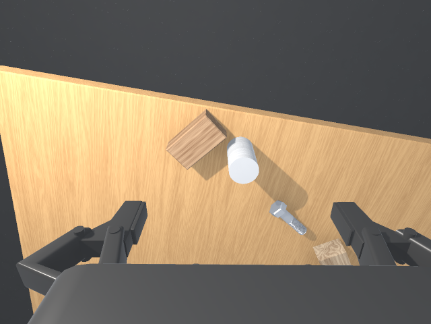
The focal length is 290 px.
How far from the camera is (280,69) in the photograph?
1.079 meters

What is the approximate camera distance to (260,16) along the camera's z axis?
99.5cm

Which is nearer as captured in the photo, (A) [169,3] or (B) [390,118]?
(A) [169,3]

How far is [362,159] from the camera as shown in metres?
0.438

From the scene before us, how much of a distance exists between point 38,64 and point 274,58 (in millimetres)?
881

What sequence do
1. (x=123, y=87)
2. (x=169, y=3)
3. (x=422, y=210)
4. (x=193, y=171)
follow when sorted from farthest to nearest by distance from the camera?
(x=169, y=3) → (x=422, y=210) → (x=193, y=171) → (x=123, y=87)

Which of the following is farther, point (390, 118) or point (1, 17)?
point (390, 118)

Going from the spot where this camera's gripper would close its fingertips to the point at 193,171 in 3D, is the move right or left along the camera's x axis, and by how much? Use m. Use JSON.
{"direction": "left", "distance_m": 0.046}

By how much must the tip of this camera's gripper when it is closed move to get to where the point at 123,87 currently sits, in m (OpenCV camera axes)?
(-0.142, -0.128, 0.260)

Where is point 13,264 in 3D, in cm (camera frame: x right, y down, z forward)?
(-108.9, 54.9, 154.0)

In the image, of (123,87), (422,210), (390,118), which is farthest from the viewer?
(390,118)

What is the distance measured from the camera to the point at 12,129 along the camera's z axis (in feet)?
1.358

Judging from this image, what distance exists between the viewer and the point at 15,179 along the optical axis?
453mm

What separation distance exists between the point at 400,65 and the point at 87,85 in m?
1.136

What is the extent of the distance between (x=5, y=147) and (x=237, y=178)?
348mm

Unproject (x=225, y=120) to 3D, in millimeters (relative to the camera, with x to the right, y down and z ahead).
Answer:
(14, -59, 409)

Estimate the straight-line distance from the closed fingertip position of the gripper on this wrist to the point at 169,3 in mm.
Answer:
1018

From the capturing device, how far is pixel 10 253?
4.935ft

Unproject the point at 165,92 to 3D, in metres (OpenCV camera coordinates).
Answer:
(-0.193, -0.272, 1.116)

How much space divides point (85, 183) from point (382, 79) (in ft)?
3.667

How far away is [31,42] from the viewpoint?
1.031 metres

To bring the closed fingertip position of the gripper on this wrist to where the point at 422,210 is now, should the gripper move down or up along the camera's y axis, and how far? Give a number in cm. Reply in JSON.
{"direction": "down", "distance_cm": 5.9}

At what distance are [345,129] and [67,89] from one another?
15.55 inches

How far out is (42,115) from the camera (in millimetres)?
404

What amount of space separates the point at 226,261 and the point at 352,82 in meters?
0.904

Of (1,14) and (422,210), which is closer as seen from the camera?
(422,210)

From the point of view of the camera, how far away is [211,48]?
1.044 m
